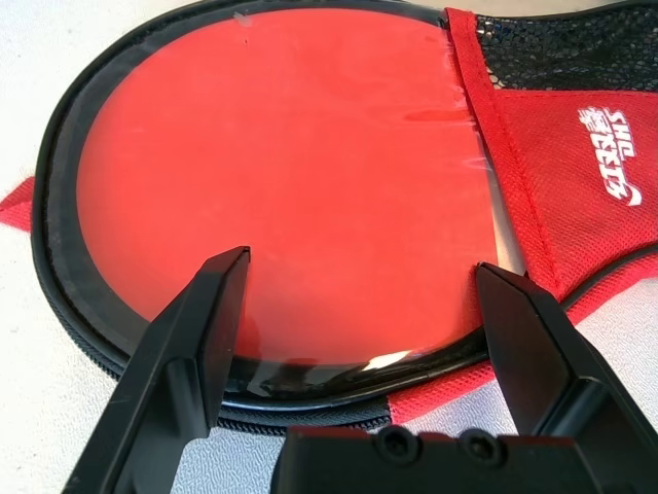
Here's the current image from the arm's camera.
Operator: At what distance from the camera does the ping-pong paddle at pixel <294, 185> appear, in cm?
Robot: 13.5
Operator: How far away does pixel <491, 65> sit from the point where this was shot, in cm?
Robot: 16.1
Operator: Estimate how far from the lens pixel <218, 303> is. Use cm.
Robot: 9.0
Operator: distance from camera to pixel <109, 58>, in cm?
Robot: 15.4
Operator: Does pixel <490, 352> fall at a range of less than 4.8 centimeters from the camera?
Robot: No
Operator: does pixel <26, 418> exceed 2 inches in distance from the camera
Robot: Yes
